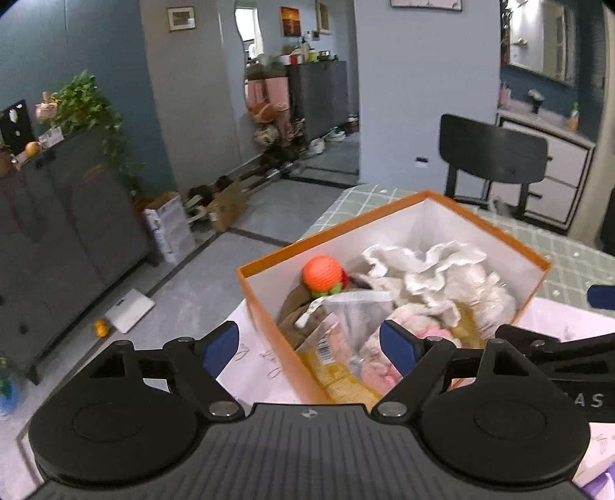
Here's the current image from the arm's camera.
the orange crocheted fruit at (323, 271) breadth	4.2 centimeters
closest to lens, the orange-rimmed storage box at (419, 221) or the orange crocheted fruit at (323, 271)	the orange crocheted fruit
